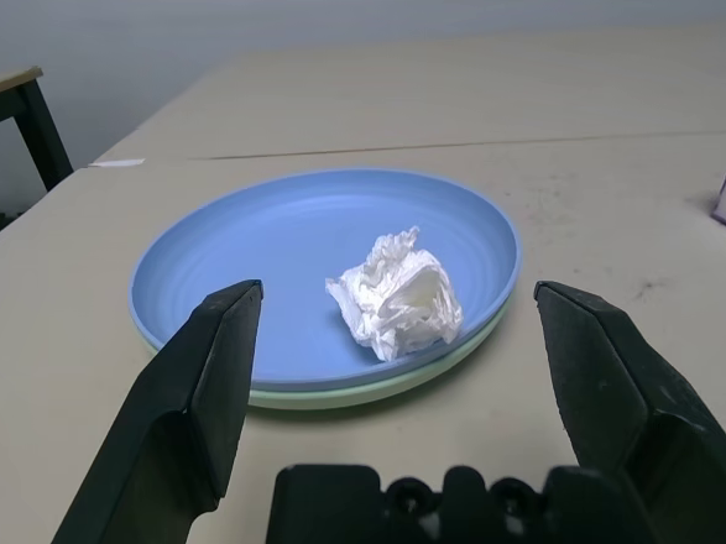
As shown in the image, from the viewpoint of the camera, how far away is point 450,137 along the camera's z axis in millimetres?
469

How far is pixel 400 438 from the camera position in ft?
0.616

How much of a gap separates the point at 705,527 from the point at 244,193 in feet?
0.959

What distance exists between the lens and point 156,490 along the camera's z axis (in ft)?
0.242

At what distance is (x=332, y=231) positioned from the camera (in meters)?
0.305

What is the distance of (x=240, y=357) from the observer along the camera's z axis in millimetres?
107

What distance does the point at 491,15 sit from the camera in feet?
3.747

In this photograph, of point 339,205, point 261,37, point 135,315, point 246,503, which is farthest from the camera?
point 261,37

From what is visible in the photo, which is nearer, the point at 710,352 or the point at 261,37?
the point at 710,352

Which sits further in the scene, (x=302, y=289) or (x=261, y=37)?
(x=261, y=37)

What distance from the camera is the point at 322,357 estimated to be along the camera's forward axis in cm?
21.2

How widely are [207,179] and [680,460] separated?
41.3 centimetres

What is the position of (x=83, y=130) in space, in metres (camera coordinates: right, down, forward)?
(-0.865, -0.439, 1.494)

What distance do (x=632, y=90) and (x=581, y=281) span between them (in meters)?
0.408

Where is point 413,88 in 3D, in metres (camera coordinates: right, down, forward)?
(0.067, -0.243, 0.640)

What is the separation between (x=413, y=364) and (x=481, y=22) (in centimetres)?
119.2

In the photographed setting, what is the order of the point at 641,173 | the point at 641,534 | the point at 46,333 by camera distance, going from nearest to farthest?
the point at 641,534, the point at 46,333, the point at 641,173

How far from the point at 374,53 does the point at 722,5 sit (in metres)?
0.856

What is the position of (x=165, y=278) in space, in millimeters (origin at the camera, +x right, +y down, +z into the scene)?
(-104, 4, 254)

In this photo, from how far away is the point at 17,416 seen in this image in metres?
0.211

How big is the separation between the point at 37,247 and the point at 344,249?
0.743 ft

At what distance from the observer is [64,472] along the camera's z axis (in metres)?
0.184

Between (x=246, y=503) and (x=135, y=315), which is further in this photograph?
(x=135, y=315)
